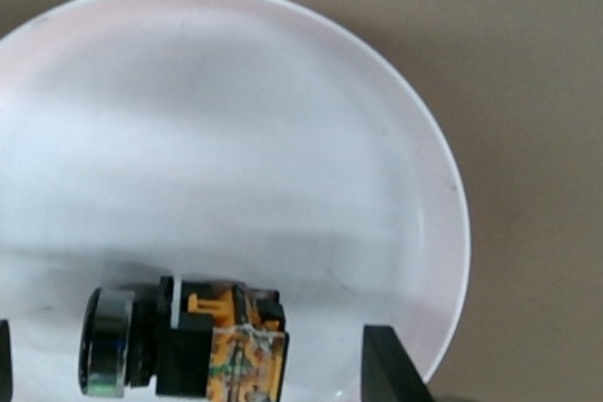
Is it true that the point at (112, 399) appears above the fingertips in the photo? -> no
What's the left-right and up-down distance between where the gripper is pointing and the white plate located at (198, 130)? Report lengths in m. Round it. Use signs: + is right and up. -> 0.00, 0.05
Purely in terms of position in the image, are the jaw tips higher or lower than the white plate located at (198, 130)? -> lower
